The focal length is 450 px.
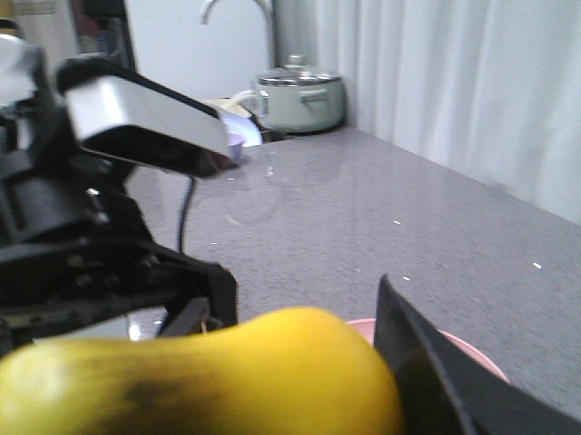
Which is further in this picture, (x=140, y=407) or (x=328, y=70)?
(x=328, y=70)

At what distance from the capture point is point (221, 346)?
0.078 meters

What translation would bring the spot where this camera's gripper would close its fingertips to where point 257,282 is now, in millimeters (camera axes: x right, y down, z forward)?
(-42, 66, 464)

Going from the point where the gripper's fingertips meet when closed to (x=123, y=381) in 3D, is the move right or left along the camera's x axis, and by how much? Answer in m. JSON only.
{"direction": "left", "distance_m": 0.025}

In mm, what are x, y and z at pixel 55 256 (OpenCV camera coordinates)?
(-92, 19, 178)

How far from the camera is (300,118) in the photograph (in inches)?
46.87

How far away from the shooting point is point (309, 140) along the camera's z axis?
1.162 meters

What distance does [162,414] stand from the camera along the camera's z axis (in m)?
0.064

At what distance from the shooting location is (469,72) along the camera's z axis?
804mm

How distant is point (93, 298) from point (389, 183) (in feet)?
2.396

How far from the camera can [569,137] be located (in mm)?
649

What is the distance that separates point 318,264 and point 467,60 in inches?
18.91

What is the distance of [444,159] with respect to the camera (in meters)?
0.925

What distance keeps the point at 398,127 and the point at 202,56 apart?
31.53 inches

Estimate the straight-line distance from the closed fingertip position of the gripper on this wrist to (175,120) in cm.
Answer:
11.3

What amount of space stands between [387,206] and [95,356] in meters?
0.737

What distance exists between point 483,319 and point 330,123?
82.3 cm

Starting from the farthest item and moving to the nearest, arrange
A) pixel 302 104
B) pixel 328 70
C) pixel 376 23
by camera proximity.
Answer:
pixel 328 70 → pixel 302 104 → pixel 376 23

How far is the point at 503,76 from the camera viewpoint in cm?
73.6

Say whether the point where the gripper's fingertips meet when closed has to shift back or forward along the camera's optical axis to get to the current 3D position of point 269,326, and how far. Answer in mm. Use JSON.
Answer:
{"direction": "back", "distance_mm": 23}

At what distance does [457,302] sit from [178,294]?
0.398m

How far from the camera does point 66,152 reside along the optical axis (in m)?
0.193

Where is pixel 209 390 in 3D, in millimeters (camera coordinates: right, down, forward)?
(-12, 29, 71)

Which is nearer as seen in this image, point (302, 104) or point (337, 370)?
point (337, 370)

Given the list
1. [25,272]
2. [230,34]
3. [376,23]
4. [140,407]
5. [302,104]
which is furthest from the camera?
[230,34]

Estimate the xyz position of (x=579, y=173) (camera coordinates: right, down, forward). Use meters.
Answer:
(0.419, -0.048, 0.647)

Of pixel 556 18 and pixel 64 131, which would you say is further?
pixel 556 18
